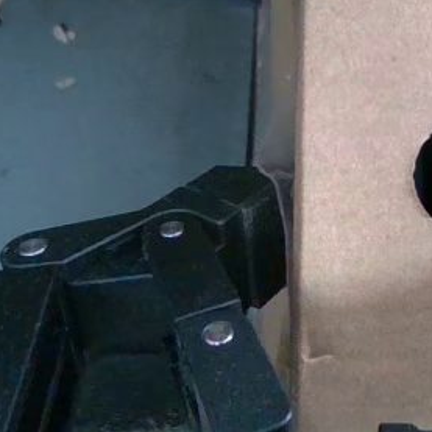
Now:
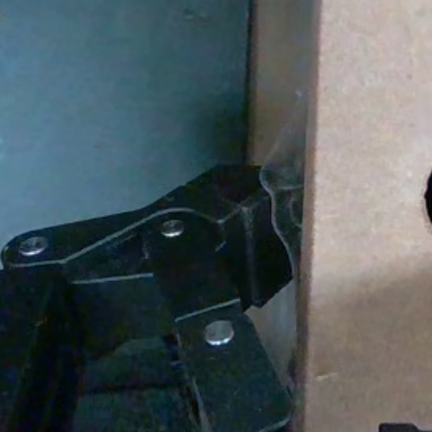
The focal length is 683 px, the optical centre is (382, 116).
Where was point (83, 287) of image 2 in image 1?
on the gripper
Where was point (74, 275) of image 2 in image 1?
on the gripper
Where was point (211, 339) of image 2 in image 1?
on the gripper
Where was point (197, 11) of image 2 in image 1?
[210, 77]
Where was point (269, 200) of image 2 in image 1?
on the gripper
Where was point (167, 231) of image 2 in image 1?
on the gripper
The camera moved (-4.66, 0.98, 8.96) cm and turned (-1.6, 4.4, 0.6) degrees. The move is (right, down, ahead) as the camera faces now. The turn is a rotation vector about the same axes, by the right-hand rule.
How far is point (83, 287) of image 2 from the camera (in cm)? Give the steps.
In image 1: it moves with the camera, so can't triangulate
Estimated depth ≈ 10.2 cm
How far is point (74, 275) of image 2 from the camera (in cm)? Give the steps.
In image 1: it moves with the camera, so can't triangulate
Estimated depth ≈ 10.2 cm
